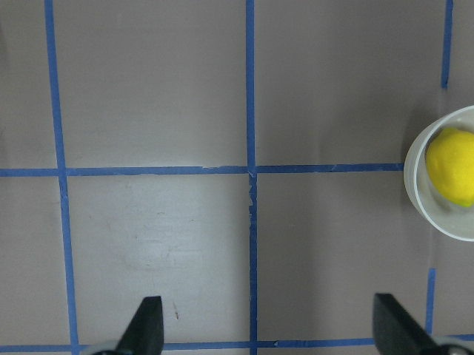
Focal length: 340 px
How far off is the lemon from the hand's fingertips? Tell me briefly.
About 13.2 inches straight-line.
